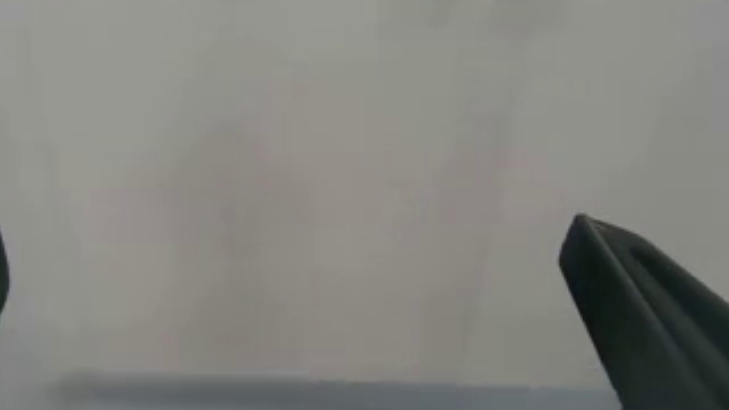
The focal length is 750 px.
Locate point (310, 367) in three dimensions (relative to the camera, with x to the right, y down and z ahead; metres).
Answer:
(-0.058, 0.169, 0.767)

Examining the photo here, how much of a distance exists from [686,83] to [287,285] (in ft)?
1.20

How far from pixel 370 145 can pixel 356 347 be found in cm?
22.9

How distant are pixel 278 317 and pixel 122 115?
0.826ft

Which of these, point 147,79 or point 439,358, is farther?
point 439,358

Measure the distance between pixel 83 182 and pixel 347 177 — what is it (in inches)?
9.04

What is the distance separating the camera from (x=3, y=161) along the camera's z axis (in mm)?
609

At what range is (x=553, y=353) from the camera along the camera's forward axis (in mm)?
786

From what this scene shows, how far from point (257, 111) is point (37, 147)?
0.19m

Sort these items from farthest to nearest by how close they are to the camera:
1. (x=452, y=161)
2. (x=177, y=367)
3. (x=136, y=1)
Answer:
(x=177, y=367) > (x=452, y=161) > (x=136, y=1)

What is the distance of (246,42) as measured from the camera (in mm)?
574

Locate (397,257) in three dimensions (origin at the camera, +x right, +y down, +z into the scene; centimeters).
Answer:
(2.7, 4.9, 69.9)

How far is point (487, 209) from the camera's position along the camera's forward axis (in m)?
0.68

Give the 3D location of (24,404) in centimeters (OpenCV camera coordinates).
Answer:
(-33.2, 19.3, 67.1)

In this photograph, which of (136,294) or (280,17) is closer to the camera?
(280,17)

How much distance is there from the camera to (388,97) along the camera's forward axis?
0.61 m

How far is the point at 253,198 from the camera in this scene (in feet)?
2.13

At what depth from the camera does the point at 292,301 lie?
0.71m

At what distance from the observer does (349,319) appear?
2.409ft

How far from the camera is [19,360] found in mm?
671

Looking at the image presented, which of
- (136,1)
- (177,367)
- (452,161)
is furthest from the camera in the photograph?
(177,367)

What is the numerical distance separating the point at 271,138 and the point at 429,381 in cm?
32.7
